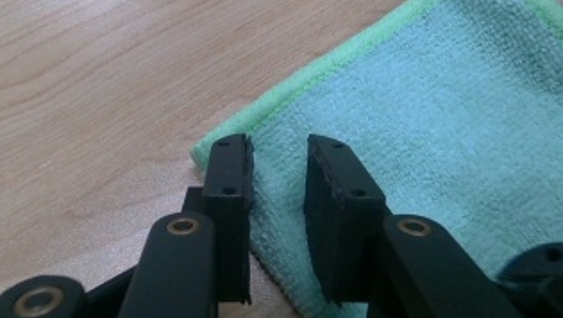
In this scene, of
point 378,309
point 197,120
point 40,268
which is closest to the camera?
point 378,309

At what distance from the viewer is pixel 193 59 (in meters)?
0.131

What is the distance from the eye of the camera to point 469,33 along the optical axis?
0.438ft

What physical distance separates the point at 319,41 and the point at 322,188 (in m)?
0.071

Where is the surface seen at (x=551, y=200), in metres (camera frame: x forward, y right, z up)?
(0.110, 0.073, -0.012)

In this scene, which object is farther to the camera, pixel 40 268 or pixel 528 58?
pixel 528 58

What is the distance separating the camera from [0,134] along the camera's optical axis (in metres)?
0.111

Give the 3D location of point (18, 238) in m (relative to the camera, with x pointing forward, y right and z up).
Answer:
(0.100, -0.072, -0.022)

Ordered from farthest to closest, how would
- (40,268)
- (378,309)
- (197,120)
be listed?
(197,120), (40,268), (378,309)

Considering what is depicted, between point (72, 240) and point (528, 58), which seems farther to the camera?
point (528, 58)

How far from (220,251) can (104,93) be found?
7.4 cm

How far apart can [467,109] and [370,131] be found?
0.106ft

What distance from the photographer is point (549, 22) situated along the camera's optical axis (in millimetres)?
132

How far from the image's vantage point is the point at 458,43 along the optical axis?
13.2cm

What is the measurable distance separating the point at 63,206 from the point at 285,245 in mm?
64

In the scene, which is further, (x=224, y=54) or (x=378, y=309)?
(x=224, y=54)

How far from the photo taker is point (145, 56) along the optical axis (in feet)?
0.422

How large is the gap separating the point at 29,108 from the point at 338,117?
0.312ft

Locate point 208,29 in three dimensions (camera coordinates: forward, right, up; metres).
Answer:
(0.136, -0.026, 0.045)

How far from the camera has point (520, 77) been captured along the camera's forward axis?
0.422ft

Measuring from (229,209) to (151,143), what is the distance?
0.172 feet

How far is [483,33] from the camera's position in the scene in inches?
5.25

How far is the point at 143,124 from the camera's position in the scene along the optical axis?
119 millimetres
